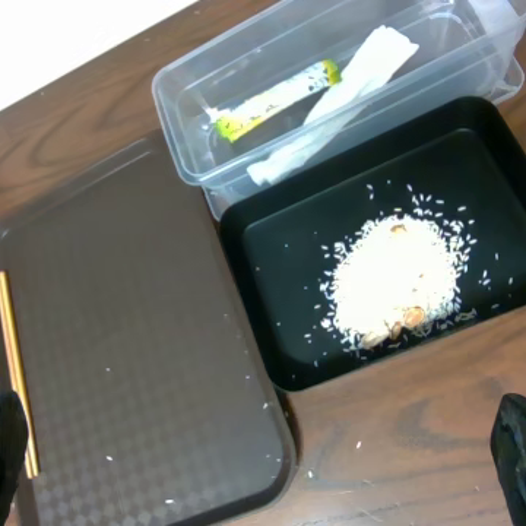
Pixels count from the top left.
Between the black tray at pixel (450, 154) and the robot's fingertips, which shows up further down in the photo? The robot's fingertips
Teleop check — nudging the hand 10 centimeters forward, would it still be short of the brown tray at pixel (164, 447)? Yes
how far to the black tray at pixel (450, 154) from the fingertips 41.9 centimeters
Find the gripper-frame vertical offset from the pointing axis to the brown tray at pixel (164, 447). Down: 28.7 centimeters
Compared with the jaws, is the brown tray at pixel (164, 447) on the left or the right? Left
